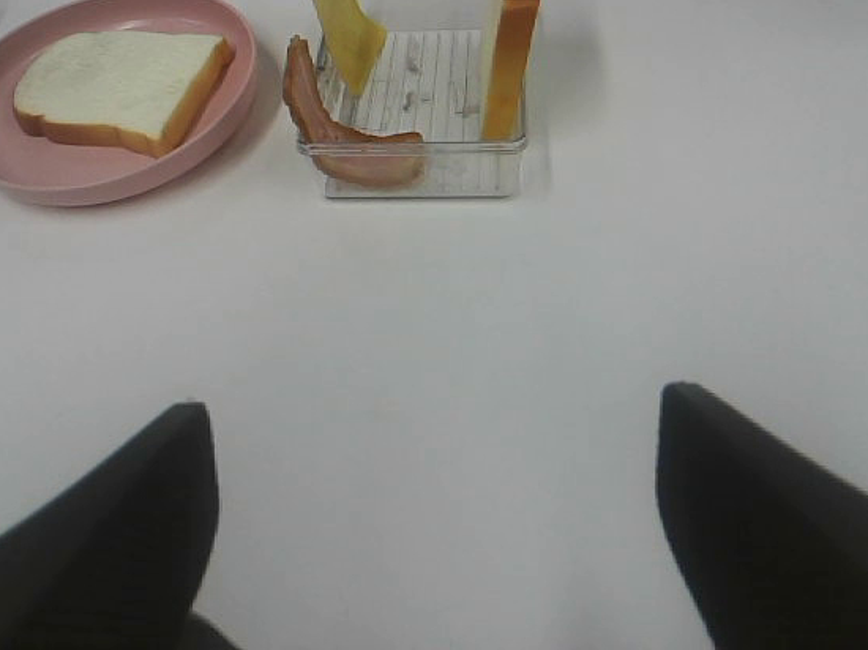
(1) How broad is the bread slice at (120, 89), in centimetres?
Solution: Something like 12.6 cm.
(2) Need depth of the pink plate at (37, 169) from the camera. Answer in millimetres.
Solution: The depth is 504 mm.
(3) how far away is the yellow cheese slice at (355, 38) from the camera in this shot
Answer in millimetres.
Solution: Depth: 543 mm.
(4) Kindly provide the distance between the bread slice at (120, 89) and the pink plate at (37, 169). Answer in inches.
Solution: Somewhere around 2.9 in.
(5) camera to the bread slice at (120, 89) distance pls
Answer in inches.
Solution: Roughly 20.3 in from the viewpoint.
